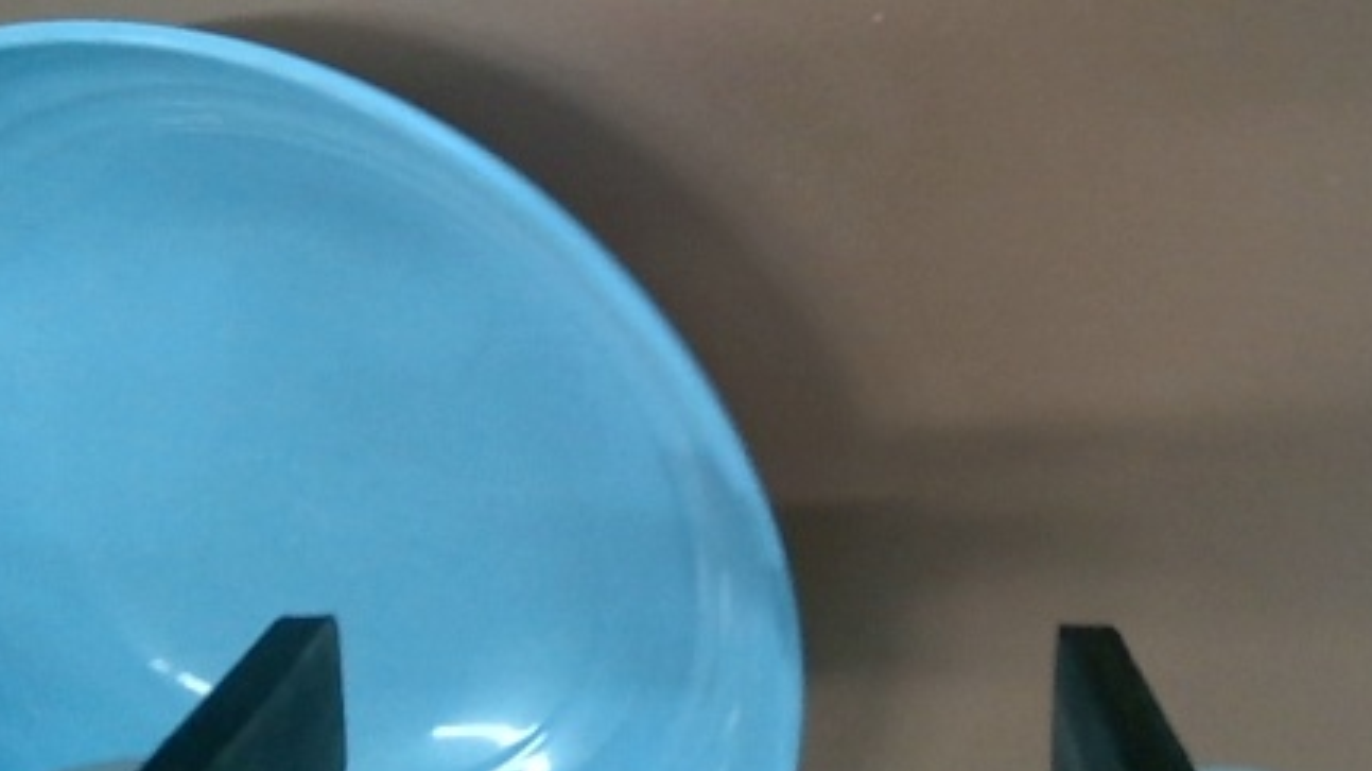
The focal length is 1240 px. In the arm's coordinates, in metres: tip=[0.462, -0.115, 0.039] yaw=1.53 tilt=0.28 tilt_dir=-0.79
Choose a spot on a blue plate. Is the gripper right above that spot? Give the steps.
Blue plate: pixel (243, 473)
Spot straight below the gripper: (753, 539)
Error right in the picture ~ -0.097 m
Error up in the picture ~ -0.006 m (measured in the arm's xy plane; from this camera angle, the point appears above the landing spot)
Picture right, in the arm's axes = (cos(yaw), sin(yaw)) = (cos(1.53), sin(1.53)) = (0.041, 0.999)
Picture up, in the arm's axes = (-sin(yaw), cos(yaw)) = (-0.999, 0.041)
Move = error right * picture right + error up * picture up = -0.097 * (0.041, 0.999) + (-0.006) * (-0.999, 0.041) = (0.002, -0.097) m
Target = tip + move = (0.462, -0.115) + (0.002, -0.097) = (0.464, -0.212) m
Distance to move = sqrt(0.002**2 + (-0.097)**2) = 0.097 m
Lined up (within 0.02 m)? 0.097 >= 0.02, so no
